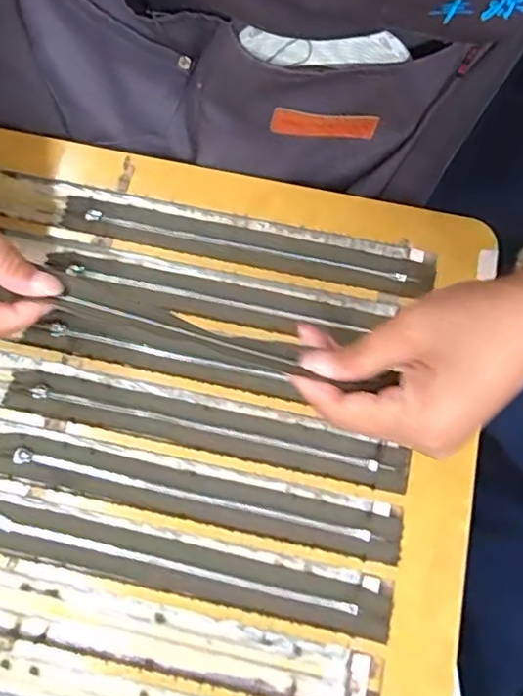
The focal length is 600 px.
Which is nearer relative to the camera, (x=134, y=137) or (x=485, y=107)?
(x=485, y=107)

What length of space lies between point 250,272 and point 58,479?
0.18 m

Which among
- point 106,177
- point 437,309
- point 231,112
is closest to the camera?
point 437,309

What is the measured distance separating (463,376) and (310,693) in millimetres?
221

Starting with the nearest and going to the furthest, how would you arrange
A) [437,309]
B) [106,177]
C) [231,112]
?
[437,309]
[231,112]
[106,177]

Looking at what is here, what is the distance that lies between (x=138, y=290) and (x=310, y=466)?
0.16 m

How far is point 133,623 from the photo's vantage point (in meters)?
0.39

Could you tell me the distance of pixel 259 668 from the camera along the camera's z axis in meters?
0.39

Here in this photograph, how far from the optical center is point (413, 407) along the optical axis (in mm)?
282

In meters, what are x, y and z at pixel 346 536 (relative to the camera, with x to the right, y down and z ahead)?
(0.051, 0.110, 0.390)

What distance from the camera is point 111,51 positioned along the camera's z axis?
37.9cm

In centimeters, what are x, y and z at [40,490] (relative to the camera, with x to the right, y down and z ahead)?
(-13.8, 8.5, 39.0)

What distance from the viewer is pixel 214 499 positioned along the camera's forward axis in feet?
1.30

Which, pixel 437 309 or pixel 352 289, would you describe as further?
pixel 352 289

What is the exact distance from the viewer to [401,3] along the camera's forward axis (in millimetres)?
220

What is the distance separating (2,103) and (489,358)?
0.37 m

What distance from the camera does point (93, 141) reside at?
1.366 ft

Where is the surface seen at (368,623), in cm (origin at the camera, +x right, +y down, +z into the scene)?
(6.2, 15.7, 38.5)

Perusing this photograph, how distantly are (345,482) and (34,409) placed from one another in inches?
8.01

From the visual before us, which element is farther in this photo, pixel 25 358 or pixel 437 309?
pixel 25 358

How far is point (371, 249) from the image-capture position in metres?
0.41

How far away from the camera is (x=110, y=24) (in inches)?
14.40

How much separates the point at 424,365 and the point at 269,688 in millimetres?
224
